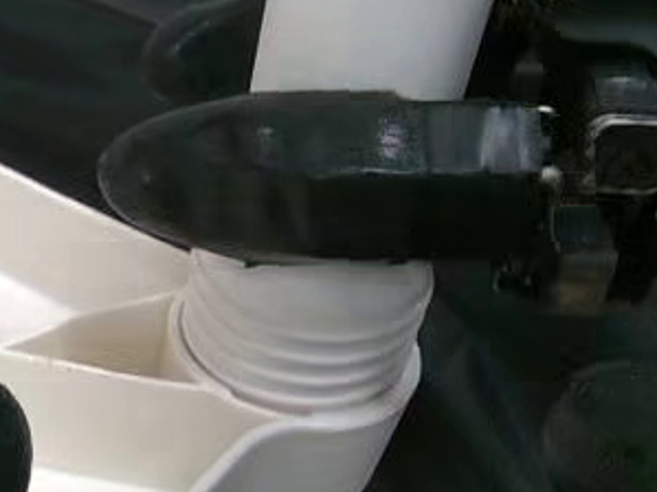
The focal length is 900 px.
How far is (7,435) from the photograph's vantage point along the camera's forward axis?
0.085 m

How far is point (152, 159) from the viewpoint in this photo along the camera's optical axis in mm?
153

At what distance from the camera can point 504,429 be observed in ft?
0.763

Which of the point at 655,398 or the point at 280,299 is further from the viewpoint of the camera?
the point at 280,299

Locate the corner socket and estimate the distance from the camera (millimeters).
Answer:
(324,471), 187 millimeters

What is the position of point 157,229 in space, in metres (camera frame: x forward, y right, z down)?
(0.164, -0.032, -0.003)

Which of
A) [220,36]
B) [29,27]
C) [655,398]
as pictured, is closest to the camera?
[655,398]

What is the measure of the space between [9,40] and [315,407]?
0.759 feet

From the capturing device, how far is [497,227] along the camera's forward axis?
145 millimetres

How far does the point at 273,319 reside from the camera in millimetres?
170

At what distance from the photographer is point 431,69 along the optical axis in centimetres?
15.5

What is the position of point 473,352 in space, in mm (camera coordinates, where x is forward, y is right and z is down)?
(254, 40, 30)

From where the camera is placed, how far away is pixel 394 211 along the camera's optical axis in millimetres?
143

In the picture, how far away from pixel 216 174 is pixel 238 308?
3.3cm

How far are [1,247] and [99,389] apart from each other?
70mm

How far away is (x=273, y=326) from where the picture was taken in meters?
0.171

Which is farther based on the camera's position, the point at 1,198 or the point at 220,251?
the point at 1,198

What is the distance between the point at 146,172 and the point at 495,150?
0.058 m
